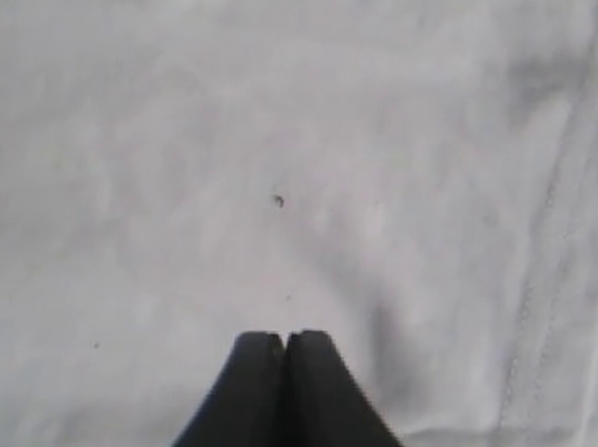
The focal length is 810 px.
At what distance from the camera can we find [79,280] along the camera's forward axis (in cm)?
21.6

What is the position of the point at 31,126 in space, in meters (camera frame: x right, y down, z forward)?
(-0.072, -0.026, 0.214)

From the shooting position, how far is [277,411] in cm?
9.6

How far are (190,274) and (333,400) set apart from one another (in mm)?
125

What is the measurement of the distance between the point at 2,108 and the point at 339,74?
91 millimetres

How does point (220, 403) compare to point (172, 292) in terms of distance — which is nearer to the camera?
point (220, 403)

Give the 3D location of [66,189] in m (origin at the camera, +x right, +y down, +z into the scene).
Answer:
(-0.062, -0.009, 0.215)

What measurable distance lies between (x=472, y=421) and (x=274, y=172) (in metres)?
0.08

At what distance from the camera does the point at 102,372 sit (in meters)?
0.22

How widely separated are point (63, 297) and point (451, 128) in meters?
0.11

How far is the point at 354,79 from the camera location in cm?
21.6

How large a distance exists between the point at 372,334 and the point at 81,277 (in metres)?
0.08

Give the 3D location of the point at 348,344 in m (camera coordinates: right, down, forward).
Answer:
(0.013, 0.032, 0.217)

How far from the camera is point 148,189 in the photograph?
0.708ft

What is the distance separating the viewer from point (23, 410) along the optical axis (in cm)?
21.6

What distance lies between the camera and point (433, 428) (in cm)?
21.7

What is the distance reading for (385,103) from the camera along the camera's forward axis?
0.710 ft

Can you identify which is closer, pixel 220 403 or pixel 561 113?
pixel 220 403

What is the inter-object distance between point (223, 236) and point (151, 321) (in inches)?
1.16

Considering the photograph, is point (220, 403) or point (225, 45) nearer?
point (220, 403)

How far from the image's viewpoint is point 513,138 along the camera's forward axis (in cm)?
21.7
